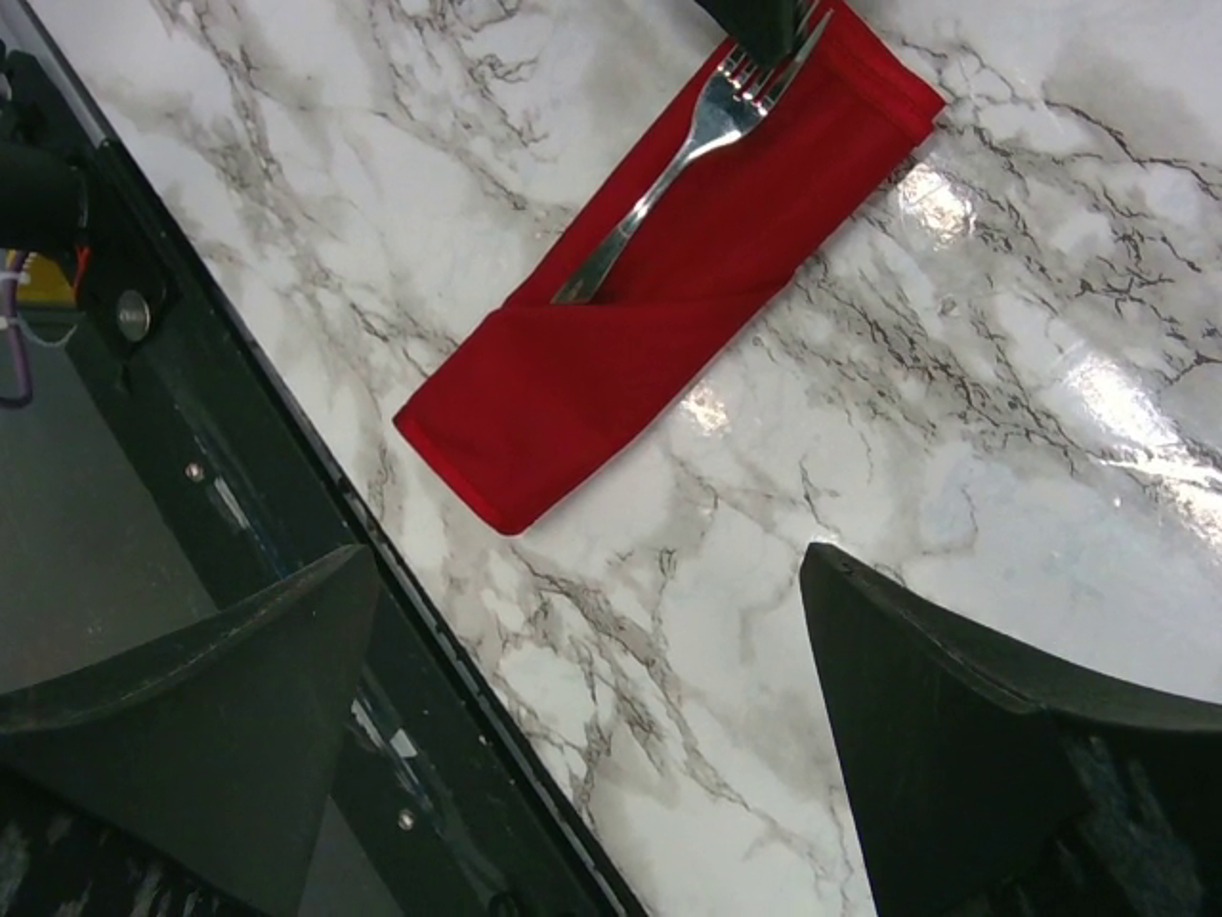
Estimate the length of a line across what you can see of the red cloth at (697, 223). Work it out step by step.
True size ≈ 24.0 cm
Opposite edges: (449, 484), (874, 37)
Size in the image = √((874 − 449)² + (484 − 37)²) = 617 px
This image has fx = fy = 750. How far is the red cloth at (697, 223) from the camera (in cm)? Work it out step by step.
Depth = focal length × true size ÷ size in the image = 750 × 24.0 ÷ 617 = 29.2 cm
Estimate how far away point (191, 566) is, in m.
0.466
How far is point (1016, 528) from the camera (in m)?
0.269
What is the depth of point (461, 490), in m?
0.337
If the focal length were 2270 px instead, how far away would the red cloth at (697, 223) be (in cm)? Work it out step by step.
Depth = focal length × true size ÷ size in the image = 2270 × 24.0 ÷ 617 = 88.3 cm
